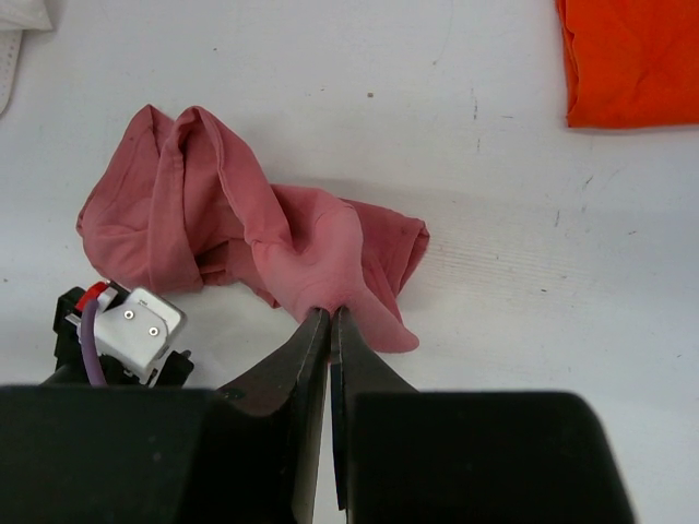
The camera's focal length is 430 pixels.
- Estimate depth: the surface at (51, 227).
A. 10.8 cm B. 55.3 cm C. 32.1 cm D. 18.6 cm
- B
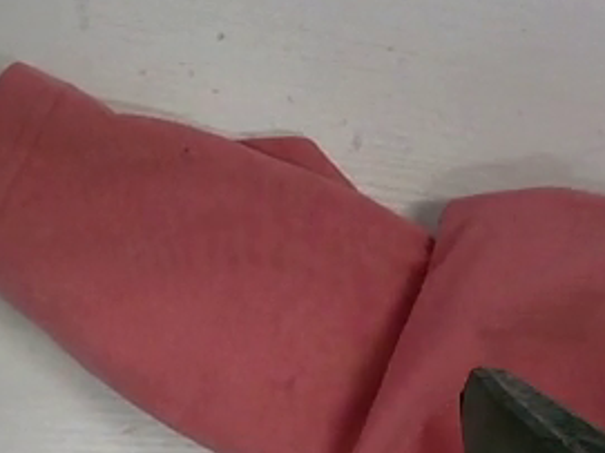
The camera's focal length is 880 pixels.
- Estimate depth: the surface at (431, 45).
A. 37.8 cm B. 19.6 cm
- A
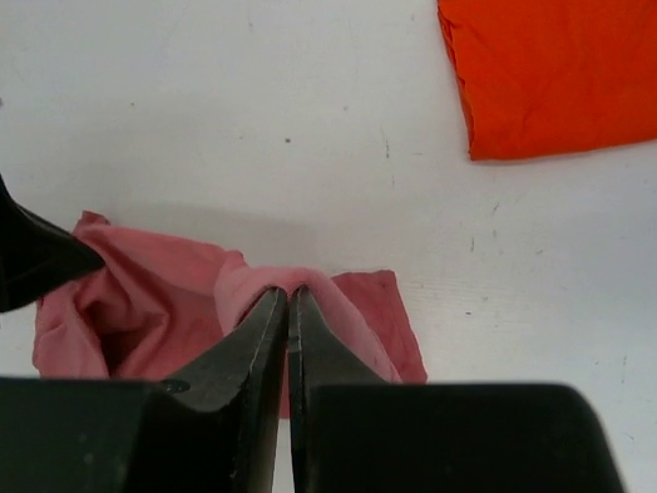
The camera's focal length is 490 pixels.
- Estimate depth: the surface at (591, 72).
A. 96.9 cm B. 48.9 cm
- B
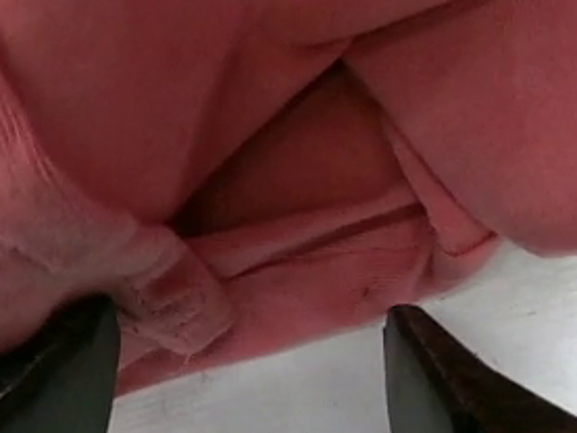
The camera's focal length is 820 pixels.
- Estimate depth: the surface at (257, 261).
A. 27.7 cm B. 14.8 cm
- B
